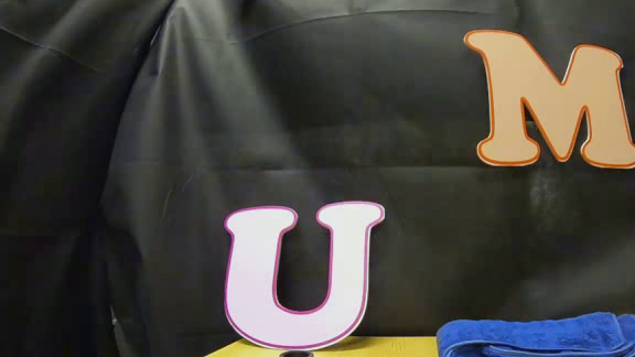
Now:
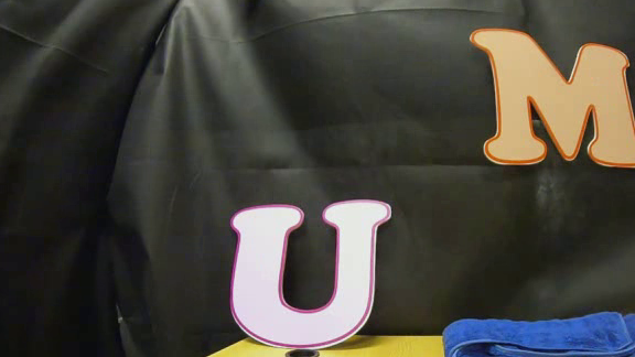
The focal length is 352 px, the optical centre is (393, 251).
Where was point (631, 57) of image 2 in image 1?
[625, 59]
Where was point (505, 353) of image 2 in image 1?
[499, 353]
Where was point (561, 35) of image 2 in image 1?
[555, 36]
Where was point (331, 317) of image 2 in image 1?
[325, 318]
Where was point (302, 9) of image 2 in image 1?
[297, 10]
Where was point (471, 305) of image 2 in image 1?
[464, 306]
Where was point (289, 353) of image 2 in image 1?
[283, 354]
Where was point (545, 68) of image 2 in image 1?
[538, 70]
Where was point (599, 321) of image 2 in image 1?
[592, 321]
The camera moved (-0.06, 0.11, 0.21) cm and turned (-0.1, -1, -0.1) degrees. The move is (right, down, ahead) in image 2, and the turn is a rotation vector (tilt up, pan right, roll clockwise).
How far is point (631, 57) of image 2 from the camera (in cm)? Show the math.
Match in image 1: (625, 59)
Lens distortion: too large to triangulate
Depth by eye ≈ 54.6 cm
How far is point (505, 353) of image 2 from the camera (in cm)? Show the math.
Match in image 1: (499, 353)
Lens distortion: too large to triangulate
Depth by eye ≈ 44.8 cm
